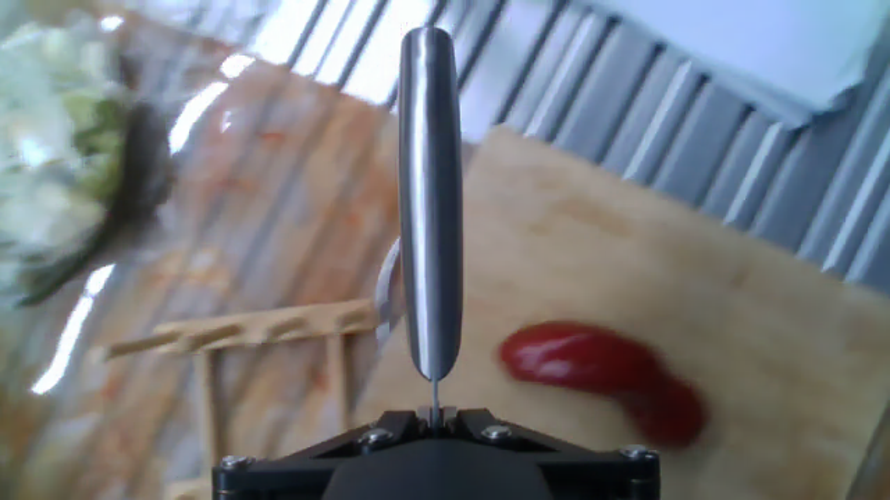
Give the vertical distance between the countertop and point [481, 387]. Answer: about 3.1 centimetres
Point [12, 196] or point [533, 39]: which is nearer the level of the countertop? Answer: point [533, 39]
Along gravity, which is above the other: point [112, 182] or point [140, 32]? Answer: point [112, 182]
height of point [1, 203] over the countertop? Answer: about 4.4 centimetres
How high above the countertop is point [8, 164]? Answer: about 4.5 centimetres
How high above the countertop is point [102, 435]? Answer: about 0.0 centimetres
